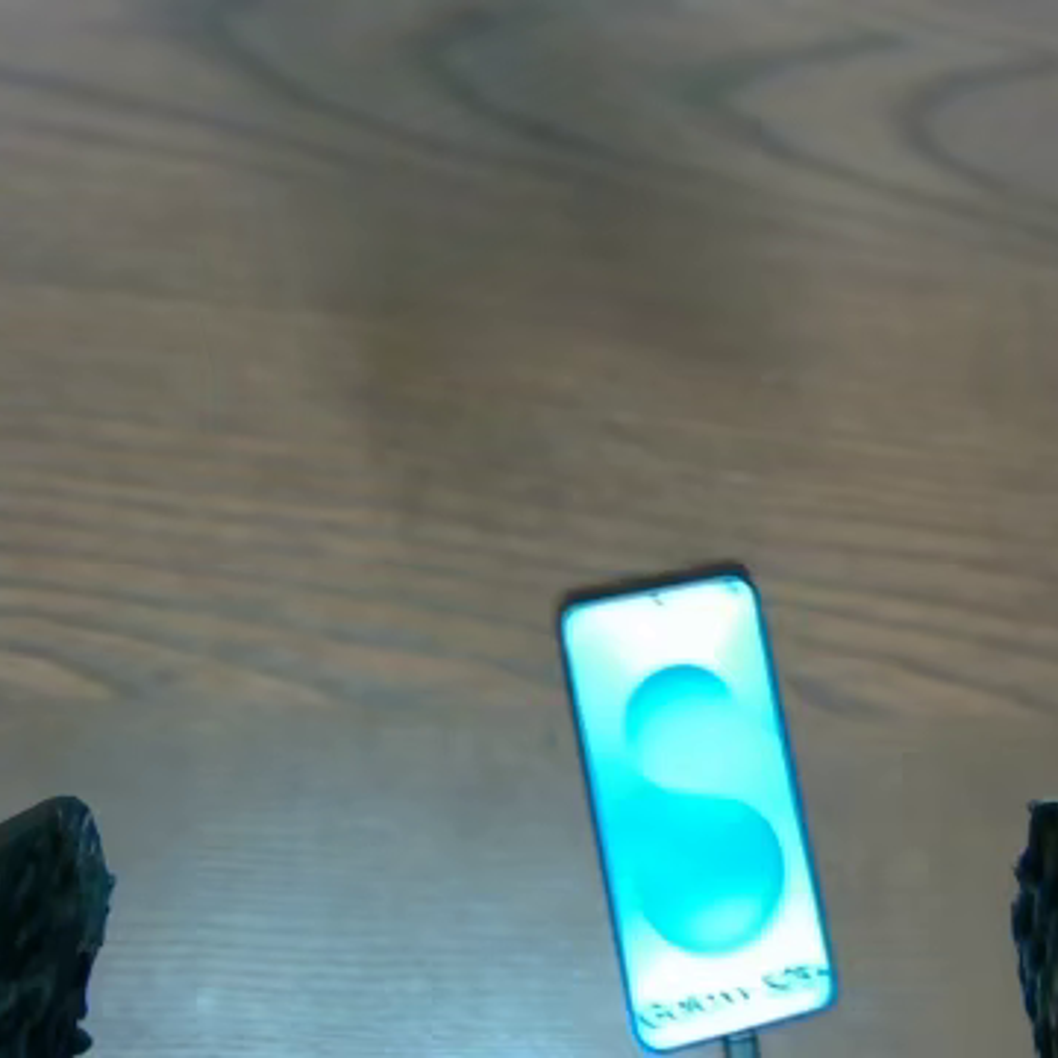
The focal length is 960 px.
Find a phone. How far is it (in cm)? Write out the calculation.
Pixel: (706, 865)
Opposite edges: (596, 825), (795, 787)
Size in the image = sqrt((795 - 596)^2 + (825 - 787)^2) = 203 px
True size: about 7.3 cm
Depth = focal length * true size / size in the image = 960 * 7.3 / 203 = 34.5 cm
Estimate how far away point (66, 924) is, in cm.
8.9
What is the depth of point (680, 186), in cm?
37.9
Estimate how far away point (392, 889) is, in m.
0.33
